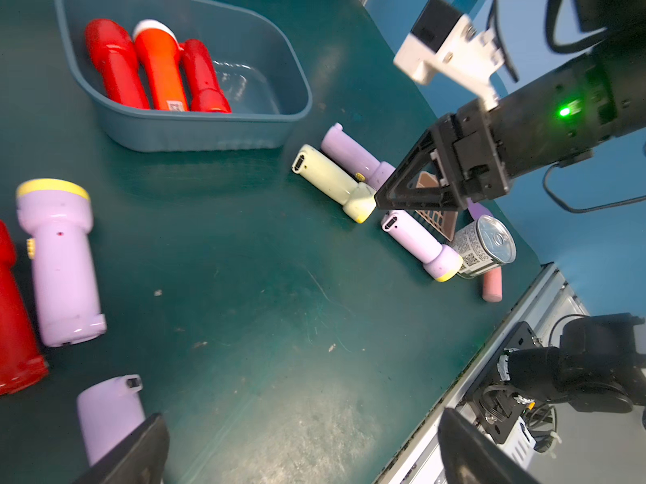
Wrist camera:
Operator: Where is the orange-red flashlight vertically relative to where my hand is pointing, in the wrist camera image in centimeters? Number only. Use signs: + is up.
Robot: 12.3
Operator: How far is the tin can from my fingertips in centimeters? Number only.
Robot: 37.4
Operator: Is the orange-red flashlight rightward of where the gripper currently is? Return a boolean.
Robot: False
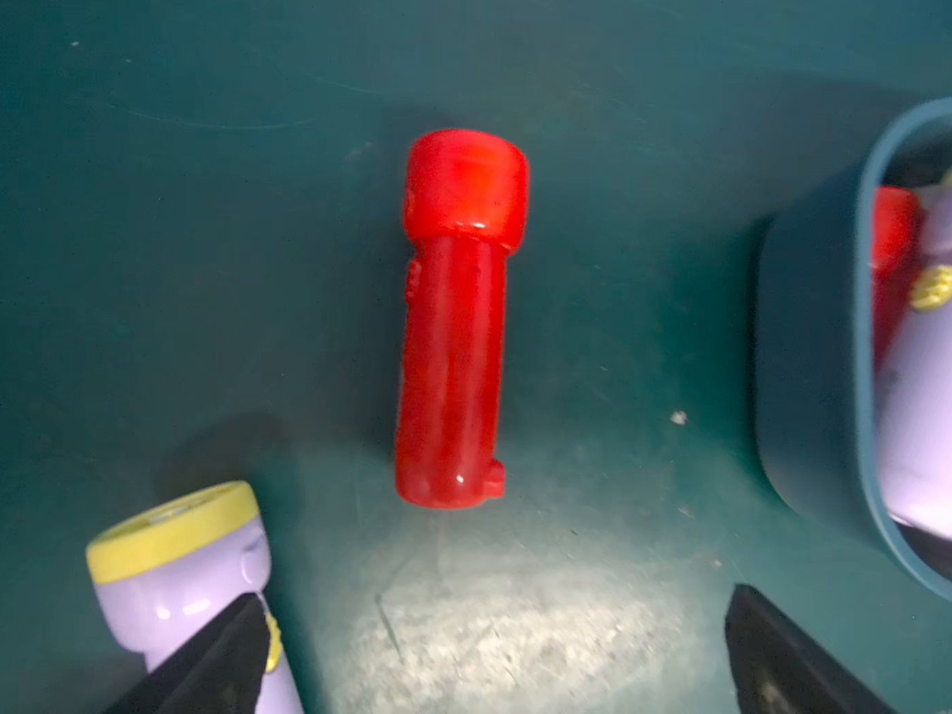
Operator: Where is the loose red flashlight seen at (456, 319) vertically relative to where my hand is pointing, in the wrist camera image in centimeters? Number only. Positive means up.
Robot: 1.8
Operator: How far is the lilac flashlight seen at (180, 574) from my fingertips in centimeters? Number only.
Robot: 9.8
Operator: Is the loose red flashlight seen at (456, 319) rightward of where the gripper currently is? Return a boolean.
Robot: False
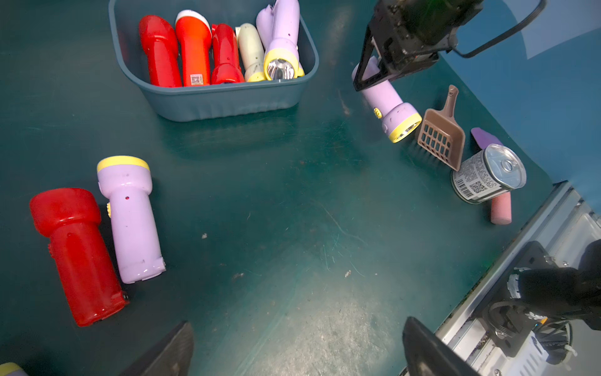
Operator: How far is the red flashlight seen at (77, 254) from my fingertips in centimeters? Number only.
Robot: 21.6
